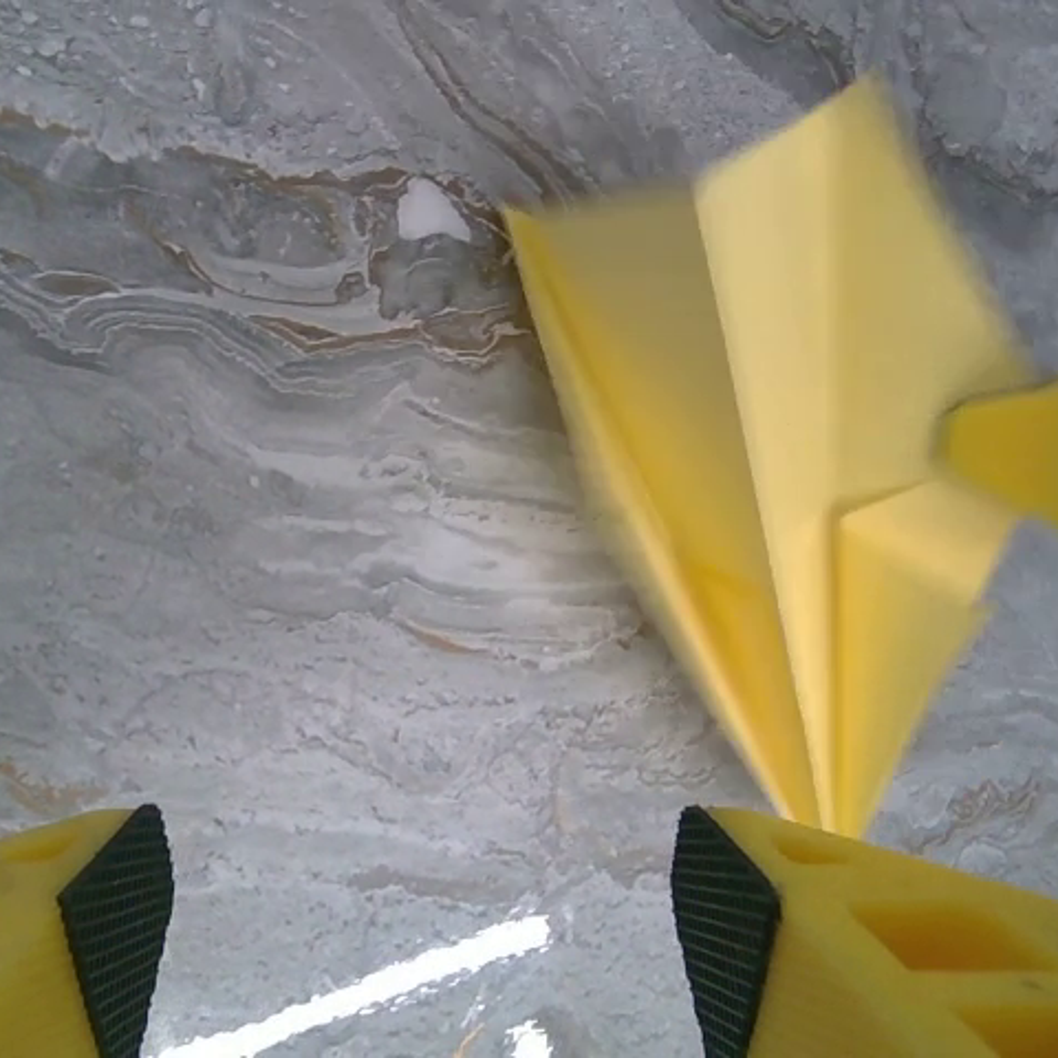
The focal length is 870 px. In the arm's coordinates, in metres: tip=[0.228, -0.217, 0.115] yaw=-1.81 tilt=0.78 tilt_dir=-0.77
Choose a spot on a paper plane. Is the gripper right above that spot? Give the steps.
Paper plane: at (774, 463)
Going straight down, the gripper lands at: (204, 784)
Error right in the image ≈ 0.114 m
Error up in the image ≈ 0.070 m
Image right, in the arm's axes = (cos(yaw), sin(yaw)) = (cos(-1.81), sin(-1.81)) = (-0.237, -0.972)
Image up, in the arm's axes = (-sin(yaw), cos(yaw)) = (0.972, -0.237)
Move = error right × image right + error up × image up = 0.114 × (-0.237, -0.972) + 0.070 × (0.972, -0.237) = (0.041, -0.127) m
Target = tip + move = (0.228, -0.217) + (0.041, -0.127) = (0.269, -0.344) m
Distance to move = √(0.041² + (-0.127)²) = 0.133 m
Lined up (within 0.02 m)? 0.133 ≥ 0.02, so no
